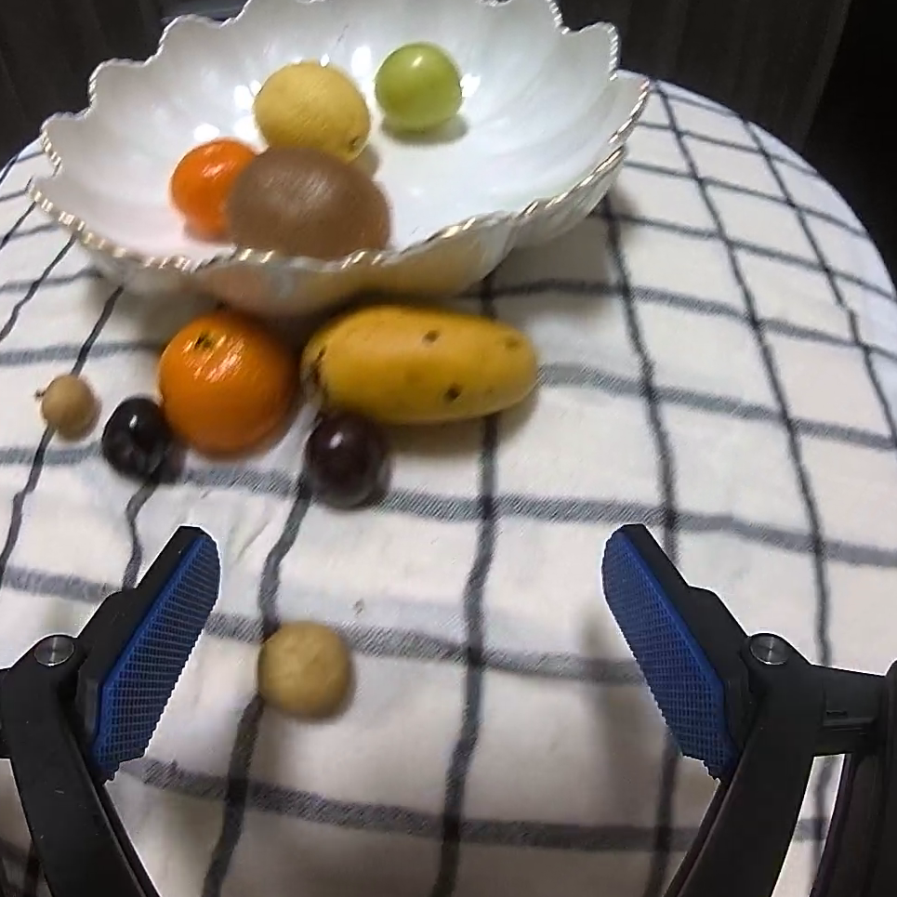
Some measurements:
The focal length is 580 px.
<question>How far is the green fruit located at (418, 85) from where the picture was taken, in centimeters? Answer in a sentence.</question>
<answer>Looking through the camera, the green fruit located at (418, 85) is about 26.6 cm away.</answer>
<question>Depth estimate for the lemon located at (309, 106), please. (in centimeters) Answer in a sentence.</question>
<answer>In this image, the depth of the lemon located at (309, 106) is roughly 23.9 cm.</answer>
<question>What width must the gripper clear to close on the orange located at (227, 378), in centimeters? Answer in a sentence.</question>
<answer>The breadth of the orange located at (227, 378) is about 4.7 cm.</answer>
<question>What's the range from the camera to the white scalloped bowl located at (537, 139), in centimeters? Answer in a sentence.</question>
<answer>The distance from the camera to the white scalloped bowl located at (537, 139) is 27.7 cm.</answer>
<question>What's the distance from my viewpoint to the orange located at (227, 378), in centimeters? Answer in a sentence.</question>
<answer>Relative to the camera, the orange located at (227, 378) sits at a depth of 17.7 cm.</answer>
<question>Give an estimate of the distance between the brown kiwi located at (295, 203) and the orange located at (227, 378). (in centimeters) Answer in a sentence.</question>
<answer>The distance from the brown kiwi located at (295, 203) to the orange located at (227, 378) is 6.8 cm.</answer>
